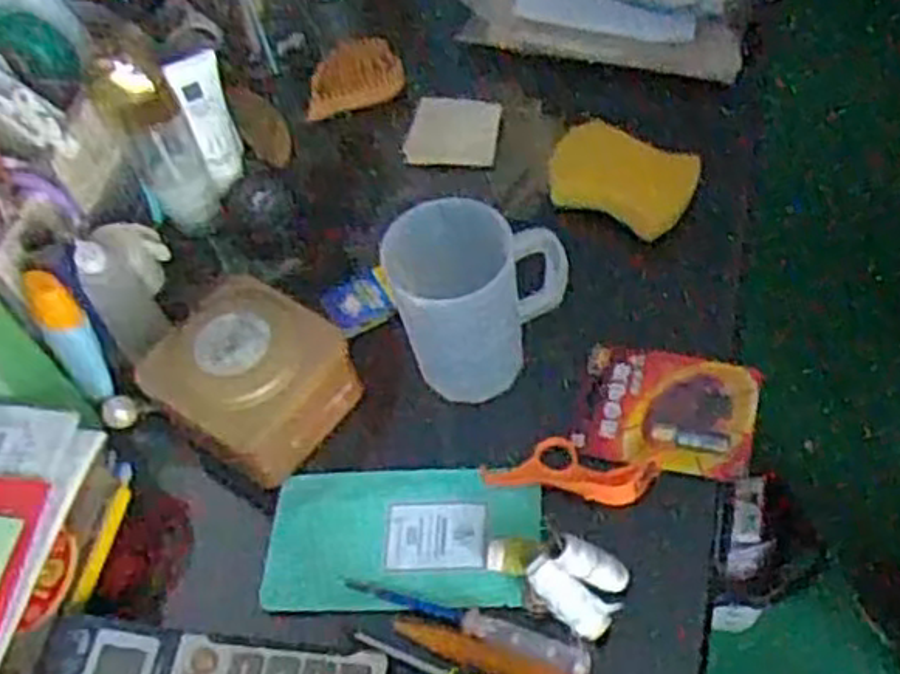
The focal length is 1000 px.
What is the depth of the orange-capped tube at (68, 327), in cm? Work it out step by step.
Endpoints: (32, 268), (99, 403)
True size ≈ 9.2 cm
Apparent size = √((99 − 32)² + (403 − 268)²) = 151 px
Depth = focal length × true size / apparent size = 1000 × 9.2 / 151 = 60.9 cm
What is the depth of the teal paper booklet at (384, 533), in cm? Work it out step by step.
Endpoints: (268, 545), (541, 536)
True size ≈ 16.5 cm
Apparent size = √((541 − 268)² + (545 − 536)²) = 273 px
Depth = focal length × true size / apparent size = 1000 × 16.5 / 273 = 60.4 cm
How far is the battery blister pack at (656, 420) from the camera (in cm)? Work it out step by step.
Endpoints: (580, 397), (755, 426)
True size ≈ 11.3 cm
Apparent size = √((755 − 580)² + (426 − 397)²) = 177 px
Depth = focal length × true size / apparent size = 1000 × 11.3 / 177 = 63.8 cm
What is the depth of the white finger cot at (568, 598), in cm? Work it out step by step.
Endpoints: (528, 566), (608, 632)
True size ≈ 5.8 cm
Apparent size = √((608 − 528)² + (632 − 566)²) = 104 px
Depth = focal length × true size / apparent size = 1000 × 5.8 / 104 = 55.8 cm
